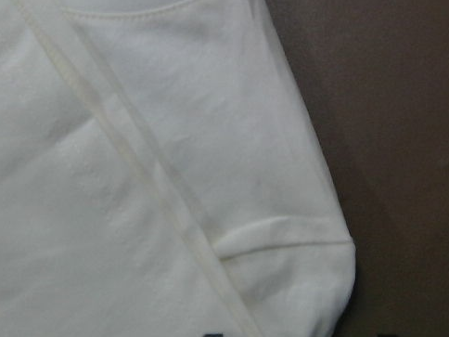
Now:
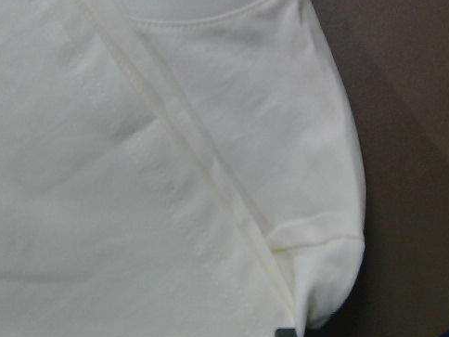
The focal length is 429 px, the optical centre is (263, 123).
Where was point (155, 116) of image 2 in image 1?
[91, 115]
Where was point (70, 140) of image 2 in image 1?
out of view
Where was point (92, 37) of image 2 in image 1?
[23, 30]
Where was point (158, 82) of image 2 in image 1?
[94, 78]
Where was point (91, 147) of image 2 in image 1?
[19, 150]
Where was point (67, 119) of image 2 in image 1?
out of view
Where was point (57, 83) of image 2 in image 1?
out of view
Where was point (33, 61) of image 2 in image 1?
out of view
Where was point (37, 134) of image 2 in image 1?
out of view
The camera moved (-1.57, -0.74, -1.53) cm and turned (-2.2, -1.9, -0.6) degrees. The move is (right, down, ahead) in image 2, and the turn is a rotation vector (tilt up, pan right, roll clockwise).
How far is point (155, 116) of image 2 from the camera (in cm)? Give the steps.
Match in image 1: (91, 115)
Lens distortion: small
With the camera's turn undone = (91, 115) rotated by (2.2, 1.9, 0.6) degrees = (107, 97)
Disparity in x = 107 - 155 = -48 px
Pixels from centre = 107 - 263 = -156 px
Depth = (focal length · move right - pixels from centre · move ahead) / disparity = (429 · (-1.57) - (-156) · (-1.53)) / (-48) = (-673.53 - 238.68) / (-48) = -912.21 / (-48) = 19.0 cm
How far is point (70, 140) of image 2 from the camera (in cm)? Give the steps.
Match in image 1: out of view, so can't triangulate
Depth by eye ≈ 19.1 cm
